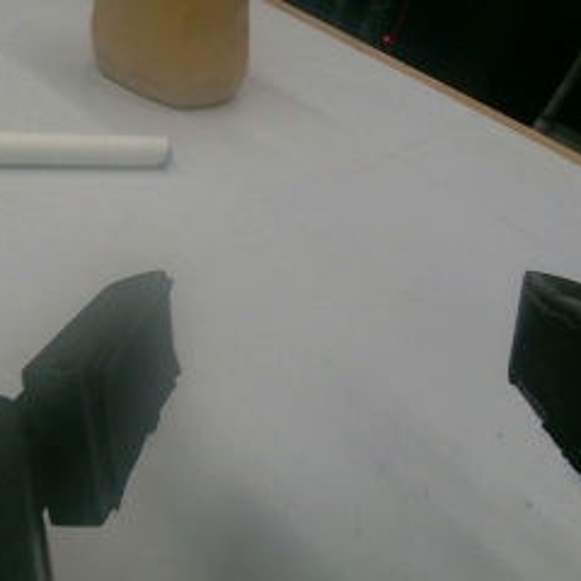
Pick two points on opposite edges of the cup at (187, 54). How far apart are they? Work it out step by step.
True span ≈ 7.9 cm
Endpoints: (95, 54), (248, 54)
Apparent span = 248 − 95 = 153 px
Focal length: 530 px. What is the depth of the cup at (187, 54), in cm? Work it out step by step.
Distance from the camera = focal length × true span / apparent span = 530 × 7.9 / 153 = 27.4 cm
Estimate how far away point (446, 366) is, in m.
0.187
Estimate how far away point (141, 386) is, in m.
0.081
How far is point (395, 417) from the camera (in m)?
0.163
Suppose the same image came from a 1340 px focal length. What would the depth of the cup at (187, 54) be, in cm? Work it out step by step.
Distance from the camera = focal length × true span / apparent span = 1340 × 7.9 / 153 = 69.2 cm
